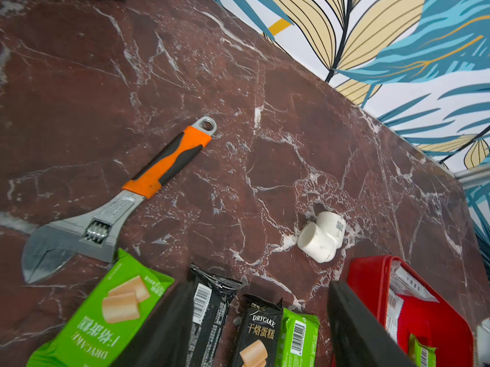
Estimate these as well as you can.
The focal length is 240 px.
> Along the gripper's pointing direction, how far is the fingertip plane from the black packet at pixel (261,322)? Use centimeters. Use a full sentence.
Along where the gripper points, the separation between its tips and the black packet at pixel (261,322) is 7.5 cm.
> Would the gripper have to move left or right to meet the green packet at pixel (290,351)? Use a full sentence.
Relative to my fingers, the green packet at pixel (290,351) is on my right.
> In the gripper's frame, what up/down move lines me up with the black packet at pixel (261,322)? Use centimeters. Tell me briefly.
Move the gripper 14.8 cm down.
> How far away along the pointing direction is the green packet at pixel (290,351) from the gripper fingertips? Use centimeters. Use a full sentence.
To be level with the green packet at pixel (290,351), the gripper must still advance 6.7 cm.
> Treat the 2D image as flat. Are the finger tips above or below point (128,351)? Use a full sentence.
The finger tips appear above point (128,351) in the 2D image.
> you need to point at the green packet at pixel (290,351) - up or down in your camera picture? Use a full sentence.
As shown by the wrist cam, the gripper reaches the green packet at pixel (290,351) in aim by moving down.
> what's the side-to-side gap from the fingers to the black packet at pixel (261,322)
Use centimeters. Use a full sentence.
For the fingers to line up with the black packet at pixel (261,322), the hand should shift 0.2 cm right.
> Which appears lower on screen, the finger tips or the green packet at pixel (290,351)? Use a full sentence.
The green packet at pixel (290,351) is lower in the frame.
